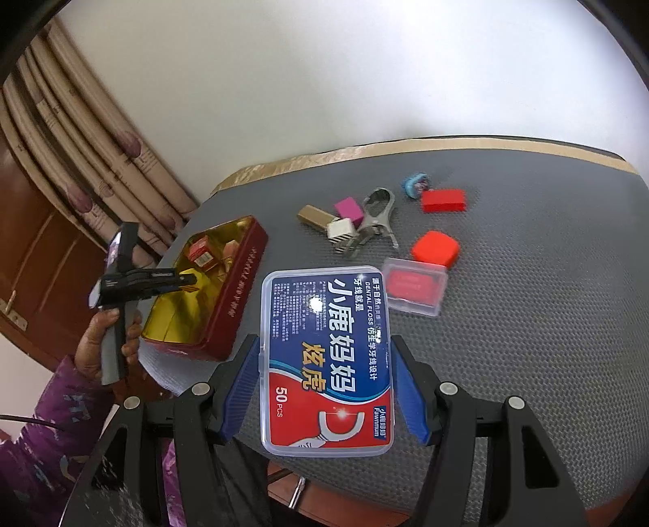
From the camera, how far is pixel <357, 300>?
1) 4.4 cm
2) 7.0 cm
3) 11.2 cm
3
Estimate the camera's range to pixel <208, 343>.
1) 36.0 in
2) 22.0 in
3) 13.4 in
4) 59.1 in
3
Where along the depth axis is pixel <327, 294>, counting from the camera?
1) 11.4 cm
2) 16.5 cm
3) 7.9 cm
1
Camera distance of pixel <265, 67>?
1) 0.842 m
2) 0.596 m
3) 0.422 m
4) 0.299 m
3
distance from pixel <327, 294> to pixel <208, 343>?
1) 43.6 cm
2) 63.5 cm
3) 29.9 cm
3
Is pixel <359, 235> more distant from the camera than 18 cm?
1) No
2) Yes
2
